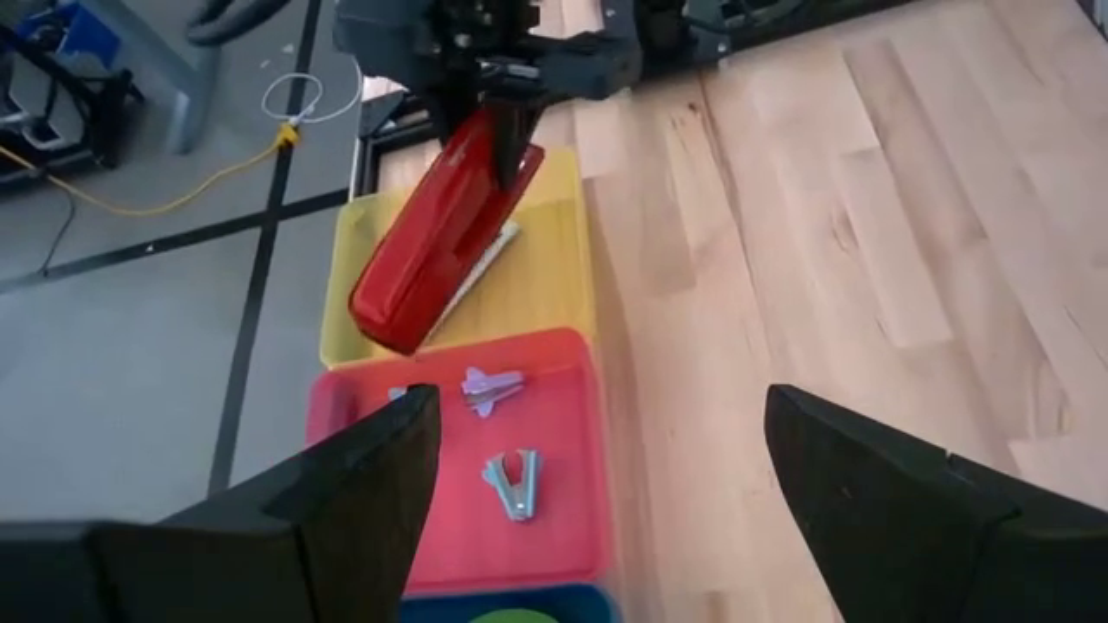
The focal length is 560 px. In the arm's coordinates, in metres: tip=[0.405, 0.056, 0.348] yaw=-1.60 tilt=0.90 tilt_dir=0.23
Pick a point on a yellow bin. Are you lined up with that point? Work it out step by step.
Yellow bin: pixel (528, 296)
Spot straight below the gripper: (729, 572)
Offset right in the picture ≈ -0.152 m
Offset up in the picture ≈ 0.250 m
Picture right, in the arm's axes = (cos(yaw), sin(yaw)) = (cos(-1.60), sin(-1.60)) = (-0.029, -1.000)
Picture up, in the arm's axes = (-sin(yaw), cos(yaw)) = (1.000, -0.029)
Move = offset right × picture right + offset up × picture up = -0.152 × (-0.029, -1.000) + 0.250 × (1.000, -0.029) = (0.254, 0.145) m
Target = tip + move = (0.405, 0.056) + (0.254, 0.145) = (0.659, 0.201) m
Distance to move = √(0.254² + 0.145²) = 0.292 m
Lined up (within 0.02 m)? 0.292 ≥ 0.02, so no
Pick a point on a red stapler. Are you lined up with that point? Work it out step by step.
Red stapler: pixel (437, 241)
Spot straight below the gripper: (729, 572)
Offset right in the picture ≈ -0.128 m
Offset up in the picture ≈ 0.163 m
Picture right, in the arm's axes = (cos(yaw), sin(yaw)) = (cos(-1.60), sin(-1.60)) = (-0.029, -1.000)
Picture up, in the arm's axes = (-sin(yaw), cos(yaw)) = (1.000, -0.029)
Move = offset right × picture right + offset up × picture up = -0.128 × (-0.029, -1.000) + 0.163 × (1.000, -0.029) = (0.167, 0.123) m
Target = tip + move = (0.405, 0.056) + (0.167, 0.123) = (0.572, 0.179) m
Distance to move = √(0.167² + 0.123²) = 0.207 m
Lined up (within 0.02 m)? 0.207 ≥ 0.02, so no
